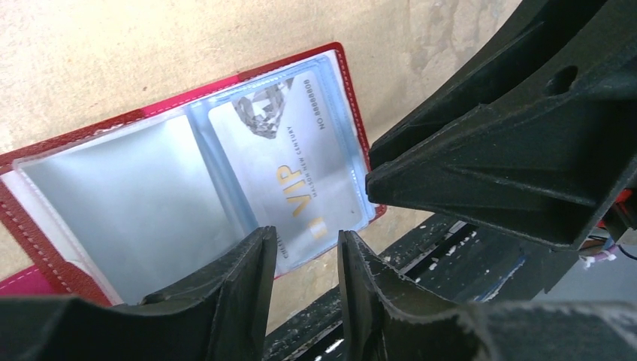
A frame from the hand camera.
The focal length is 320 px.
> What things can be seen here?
Black gripper parts, a red card holder, a white card, a beige surface
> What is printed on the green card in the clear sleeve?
The card is white, not green; it has gold lettering and a grey gem picture.
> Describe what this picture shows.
A black gripper is held over an open red card holder with clear sleeves, one of which holds a white card, on a pale beige surface.
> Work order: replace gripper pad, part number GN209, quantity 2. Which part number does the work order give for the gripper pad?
GN209
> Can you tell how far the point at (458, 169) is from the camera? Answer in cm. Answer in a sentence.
I'd estimate 12.0 centimeters.
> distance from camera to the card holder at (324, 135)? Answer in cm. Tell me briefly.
Roughly 16.5 centimeters from the viewpoint.
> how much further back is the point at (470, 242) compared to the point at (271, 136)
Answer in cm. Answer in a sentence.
The gap is 10.4 centimeters.
